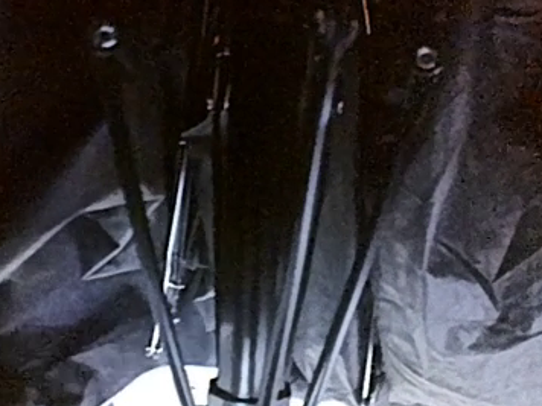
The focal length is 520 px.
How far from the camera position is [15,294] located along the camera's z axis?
10.1 cm

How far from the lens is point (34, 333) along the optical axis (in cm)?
10.4

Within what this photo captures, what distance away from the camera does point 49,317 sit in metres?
0.105

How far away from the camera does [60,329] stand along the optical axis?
10.6 cm
